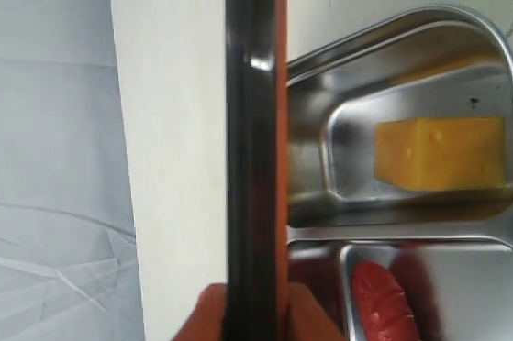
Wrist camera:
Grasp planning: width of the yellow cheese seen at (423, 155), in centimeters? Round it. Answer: approx. 3 centimeters
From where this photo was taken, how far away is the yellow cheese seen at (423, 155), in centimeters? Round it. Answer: approx. 20 centimeters
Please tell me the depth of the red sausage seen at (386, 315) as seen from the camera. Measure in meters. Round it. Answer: approx. 0.24 meters
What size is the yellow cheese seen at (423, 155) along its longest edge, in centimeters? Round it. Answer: approx. 6 centimeters
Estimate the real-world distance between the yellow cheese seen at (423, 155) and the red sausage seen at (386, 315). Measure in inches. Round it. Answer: approx. 4 inches
